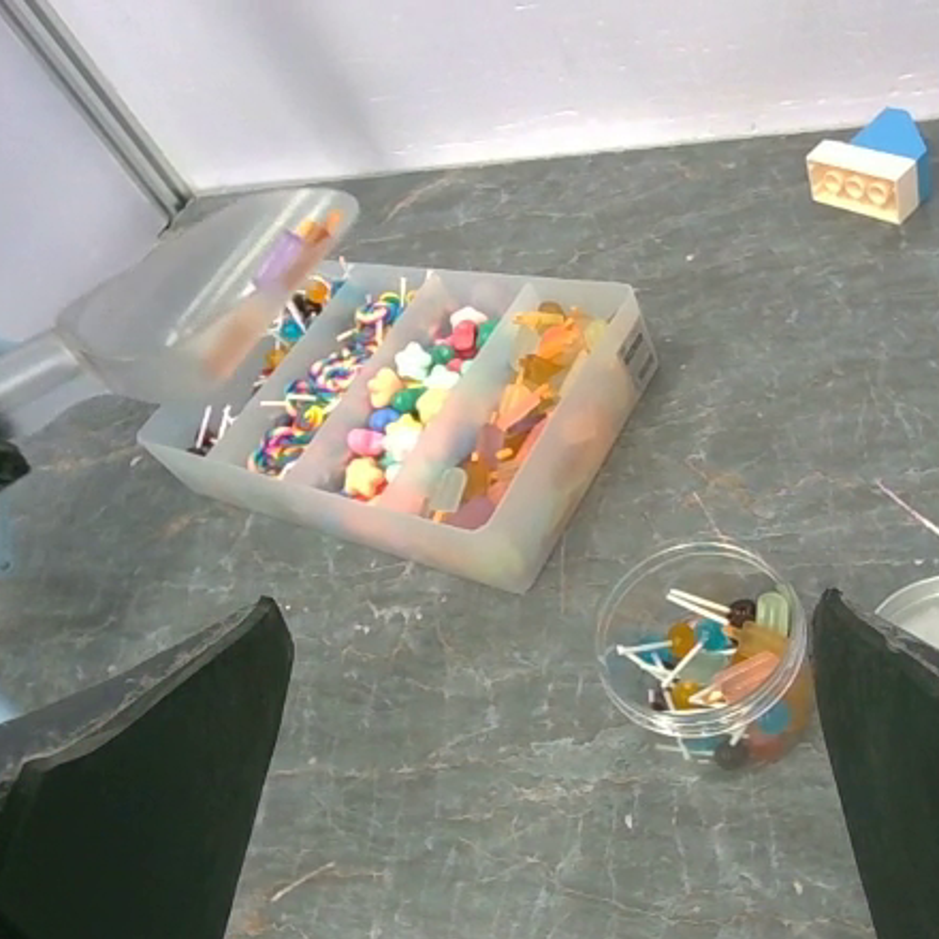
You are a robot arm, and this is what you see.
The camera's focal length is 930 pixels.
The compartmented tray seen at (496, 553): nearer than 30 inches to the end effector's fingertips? Yes
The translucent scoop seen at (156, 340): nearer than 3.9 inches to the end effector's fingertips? No
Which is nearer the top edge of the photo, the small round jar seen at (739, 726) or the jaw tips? The jaw tips
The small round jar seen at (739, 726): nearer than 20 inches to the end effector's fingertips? Yes
